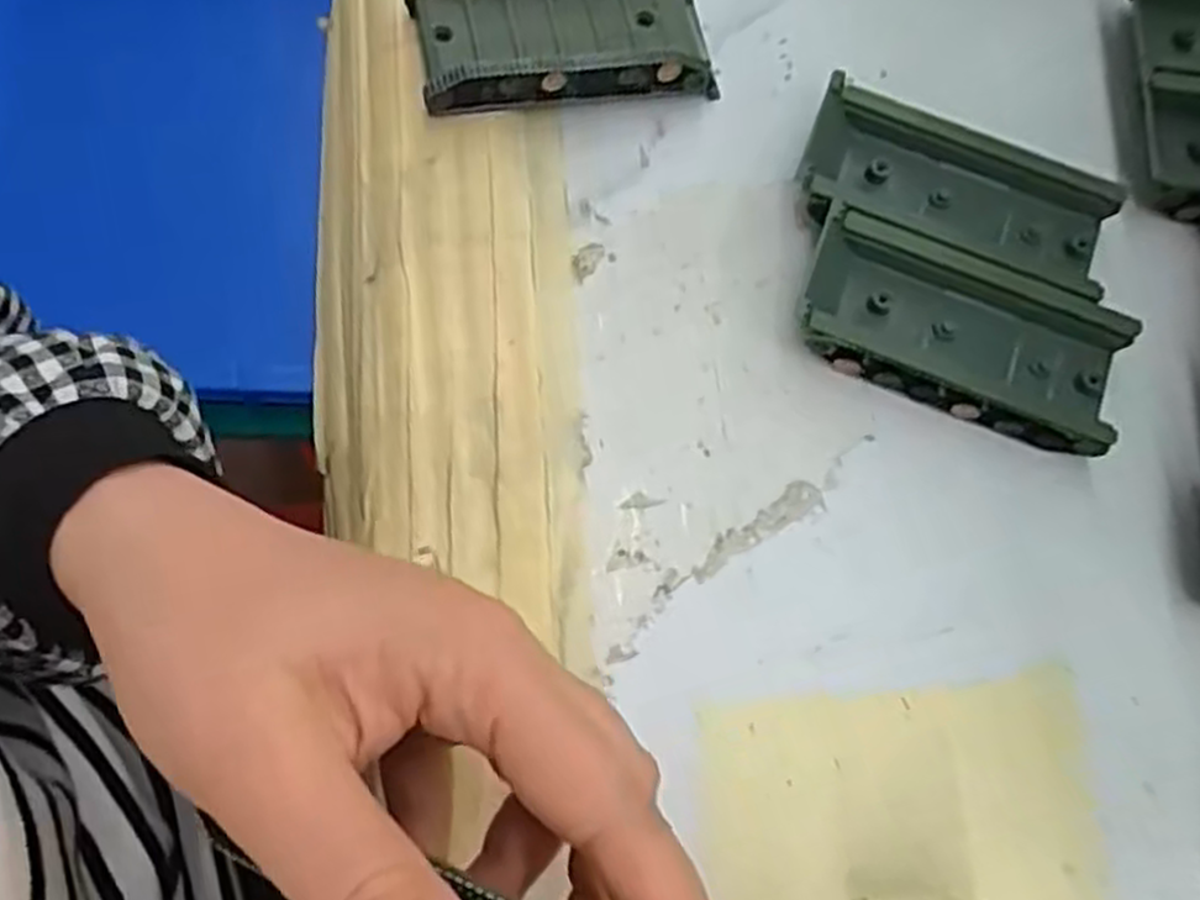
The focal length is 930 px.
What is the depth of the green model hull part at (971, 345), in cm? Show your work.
Edges: (808, 275), (1105, 390)
Physical size ≈ 9.5 cm
Apparent size = √((1105 - 808)² + (390 - 275)²) = 318 px
Depth = focal length × physical size / apparent size = 930 × 9.5 / 318 = 27.8 cm
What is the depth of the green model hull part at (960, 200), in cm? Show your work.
Edges: (809, 138), (1098, 240)
Physical size ≈ 9.6 cm
Apparent size = √((1098 - 809)² + (240 - 138)²) = 306 px
Depth = focal length × physical size / apparent size = 930 × 9.6 / 306 = 29.2 cm
